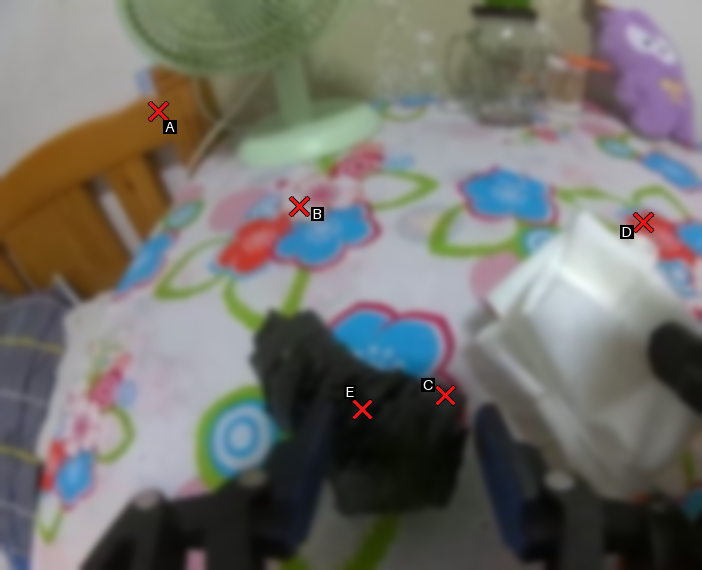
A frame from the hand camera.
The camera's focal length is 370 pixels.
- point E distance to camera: 0.114m
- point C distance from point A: 0.541m
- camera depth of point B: 0.289m
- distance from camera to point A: 0.438m
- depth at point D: 0.207m
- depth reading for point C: 0.106m
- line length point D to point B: 0.271m
